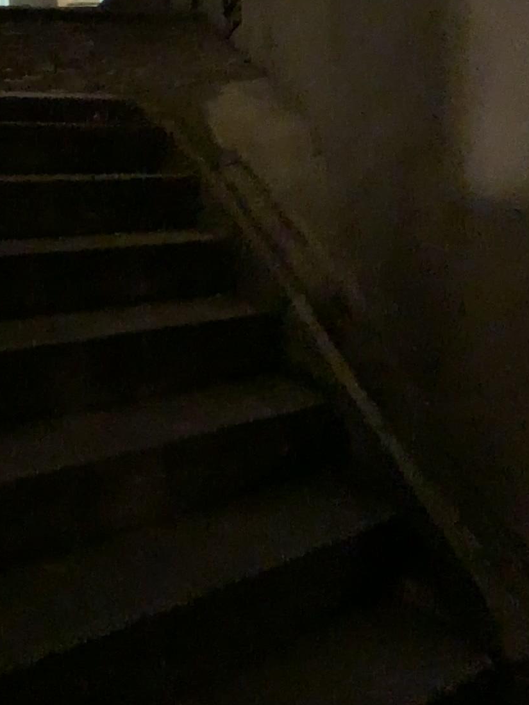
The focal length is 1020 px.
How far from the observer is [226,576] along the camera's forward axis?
201 centimetres

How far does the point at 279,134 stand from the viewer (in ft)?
12.0

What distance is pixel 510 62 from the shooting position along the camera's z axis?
212 centimetres

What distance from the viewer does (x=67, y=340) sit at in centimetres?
255

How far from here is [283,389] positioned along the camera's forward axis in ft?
8.85

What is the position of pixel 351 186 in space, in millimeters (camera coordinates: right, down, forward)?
(262, -497, 3048)

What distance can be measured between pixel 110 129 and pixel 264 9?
1156 mm

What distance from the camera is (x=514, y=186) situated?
7.01ft

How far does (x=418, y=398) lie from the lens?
2512 mm

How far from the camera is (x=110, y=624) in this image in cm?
182

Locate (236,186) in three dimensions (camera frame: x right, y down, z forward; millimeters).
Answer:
(-94, -543, 3331)

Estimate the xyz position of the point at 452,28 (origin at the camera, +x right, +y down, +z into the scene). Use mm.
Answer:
(414, -710, 2184)

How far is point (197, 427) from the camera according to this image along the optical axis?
2367 millimetres
